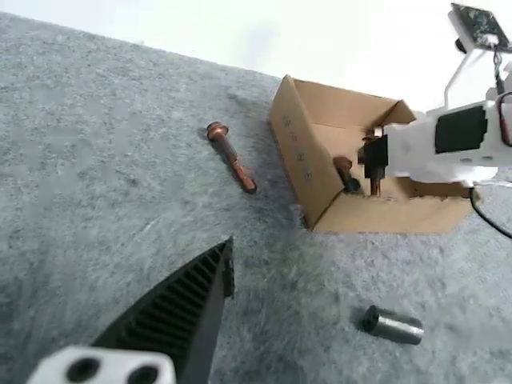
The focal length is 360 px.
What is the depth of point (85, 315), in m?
0.188
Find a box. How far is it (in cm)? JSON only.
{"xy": [308, 156], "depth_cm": 29.3}
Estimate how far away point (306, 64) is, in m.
0.456
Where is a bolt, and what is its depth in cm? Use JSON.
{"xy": [232, 156], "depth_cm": 30.6}
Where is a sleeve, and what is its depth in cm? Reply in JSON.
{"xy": [392, 323], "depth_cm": 23.1}
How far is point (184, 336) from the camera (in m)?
0.087
